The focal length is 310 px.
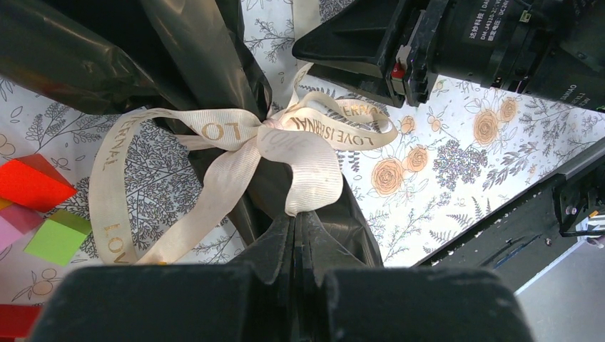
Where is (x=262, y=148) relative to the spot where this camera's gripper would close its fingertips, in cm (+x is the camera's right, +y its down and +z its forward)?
(-1.9, -3.2, 0.7)

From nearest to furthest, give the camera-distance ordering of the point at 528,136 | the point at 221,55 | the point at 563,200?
the point at 221,55, the point at 528,136, the point at 563,200

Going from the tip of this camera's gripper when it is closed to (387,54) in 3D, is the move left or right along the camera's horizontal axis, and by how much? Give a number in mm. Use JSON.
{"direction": "right", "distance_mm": 54}

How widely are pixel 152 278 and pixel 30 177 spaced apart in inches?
8.49

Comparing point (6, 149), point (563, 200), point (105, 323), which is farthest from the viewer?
point (563, 200)

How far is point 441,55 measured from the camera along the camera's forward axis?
19.4cm

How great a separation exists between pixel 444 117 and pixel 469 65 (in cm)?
15.3

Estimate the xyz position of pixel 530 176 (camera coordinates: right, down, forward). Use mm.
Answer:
(301, 3, 404)

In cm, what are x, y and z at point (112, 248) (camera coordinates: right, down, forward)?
(-13.8, 5.3, 21.9)

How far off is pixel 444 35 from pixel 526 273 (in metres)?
0.400

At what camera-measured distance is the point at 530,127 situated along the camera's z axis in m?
0.389

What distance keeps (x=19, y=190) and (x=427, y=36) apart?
0.264 m

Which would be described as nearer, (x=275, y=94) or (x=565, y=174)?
(x=275, y=94)

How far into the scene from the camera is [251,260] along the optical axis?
3.16 inches

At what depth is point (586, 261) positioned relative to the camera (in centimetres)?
48.2

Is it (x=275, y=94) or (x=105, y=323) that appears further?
(x=275, y=94)

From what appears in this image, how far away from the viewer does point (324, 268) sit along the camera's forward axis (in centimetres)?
7.5

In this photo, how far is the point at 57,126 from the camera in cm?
20.6

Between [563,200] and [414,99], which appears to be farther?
[563,200]

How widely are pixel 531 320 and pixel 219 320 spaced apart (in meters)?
0.582

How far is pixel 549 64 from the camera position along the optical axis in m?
0.167

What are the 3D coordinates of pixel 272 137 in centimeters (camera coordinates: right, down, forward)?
(-1.6, -1.8, 15.4)

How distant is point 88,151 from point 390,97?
8.76 inches

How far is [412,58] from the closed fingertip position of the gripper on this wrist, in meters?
0.115

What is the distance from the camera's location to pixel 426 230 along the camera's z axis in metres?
0.348

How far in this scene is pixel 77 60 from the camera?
4.72 inches

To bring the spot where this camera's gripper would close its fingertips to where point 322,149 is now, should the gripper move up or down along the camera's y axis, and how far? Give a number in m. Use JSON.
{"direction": "up", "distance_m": 0.030}
